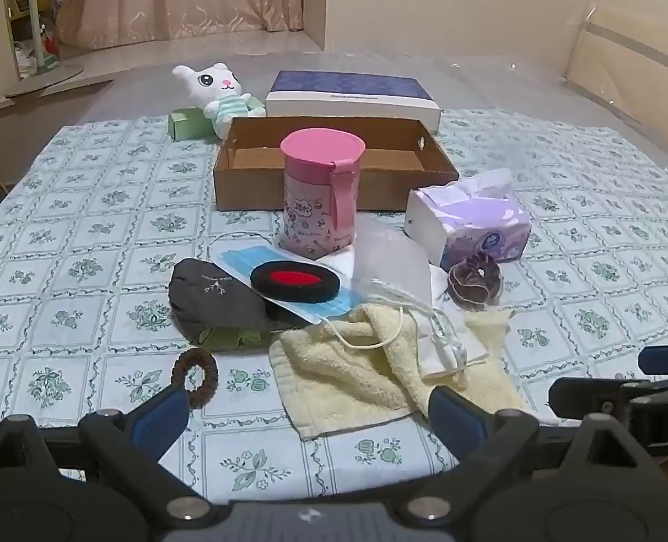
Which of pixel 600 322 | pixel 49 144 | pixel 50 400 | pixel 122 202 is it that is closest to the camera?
pixel 50 400

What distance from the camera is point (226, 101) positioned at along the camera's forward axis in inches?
27.66

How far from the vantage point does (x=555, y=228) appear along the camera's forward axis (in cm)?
58.3

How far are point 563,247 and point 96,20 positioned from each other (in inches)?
95.27

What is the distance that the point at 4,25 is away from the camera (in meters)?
1.147

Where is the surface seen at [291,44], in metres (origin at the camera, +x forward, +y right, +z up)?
(1.622, -0.173, 1.006)

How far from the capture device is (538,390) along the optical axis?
14.17 inches

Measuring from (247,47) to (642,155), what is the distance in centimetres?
158.3

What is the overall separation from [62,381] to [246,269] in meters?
0.226

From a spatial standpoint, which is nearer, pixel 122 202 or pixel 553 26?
pixel 122 202

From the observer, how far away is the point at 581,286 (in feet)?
1.583

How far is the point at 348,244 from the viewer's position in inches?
19.31

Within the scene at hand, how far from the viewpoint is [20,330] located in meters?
0.358

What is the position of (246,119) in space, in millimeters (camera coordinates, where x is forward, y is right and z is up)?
(674, -150, 267)

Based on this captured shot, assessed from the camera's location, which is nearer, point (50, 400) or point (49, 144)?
point (50, 400)

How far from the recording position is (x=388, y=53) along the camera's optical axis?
1.457 metres

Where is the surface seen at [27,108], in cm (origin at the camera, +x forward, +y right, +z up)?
(126.3, -126.0, 70.3)

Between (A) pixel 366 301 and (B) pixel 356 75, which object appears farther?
(B) pixel 356 75

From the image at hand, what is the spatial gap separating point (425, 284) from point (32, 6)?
1903 mm

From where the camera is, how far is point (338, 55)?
135.3 centimetres

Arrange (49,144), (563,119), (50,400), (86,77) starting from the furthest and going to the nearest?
(86,77)
(563,119)
(49,144)
(50,400)

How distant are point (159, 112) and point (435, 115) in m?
0.626

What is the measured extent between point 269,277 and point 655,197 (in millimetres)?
923
